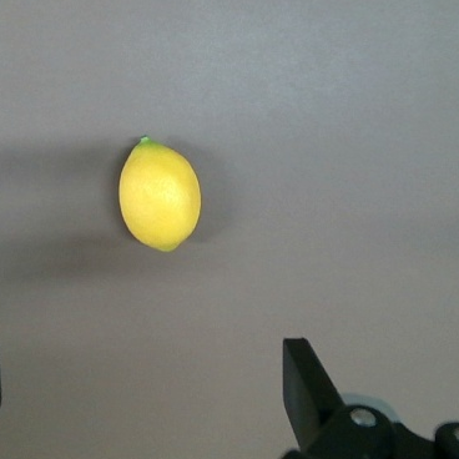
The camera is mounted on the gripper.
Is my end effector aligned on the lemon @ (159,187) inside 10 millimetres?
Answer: no
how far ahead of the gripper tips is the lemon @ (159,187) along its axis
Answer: 20.1 centimetres
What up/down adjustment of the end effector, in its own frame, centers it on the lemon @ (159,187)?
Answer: up by 2.4 centimetres
